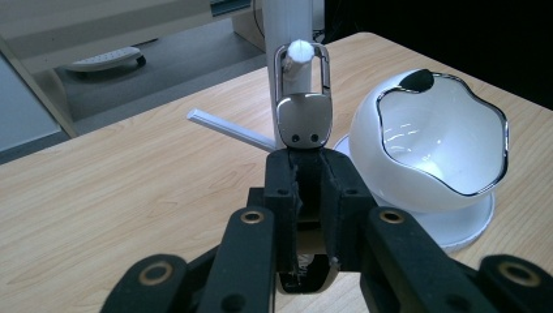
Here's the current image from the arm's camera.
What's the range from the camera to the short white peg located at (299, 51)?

9 cm.

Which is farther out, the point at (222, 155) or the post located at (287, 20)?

The point at (222, 155).

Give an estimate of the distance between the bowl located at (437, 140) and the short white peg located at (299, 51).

27 cm.

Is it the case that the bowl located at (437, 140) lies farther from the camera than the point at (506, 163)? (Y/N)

Y.

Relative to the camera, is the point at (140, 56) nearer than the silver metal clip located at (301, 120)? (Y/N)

N.

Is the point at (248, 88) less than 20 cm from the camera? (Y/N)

N.

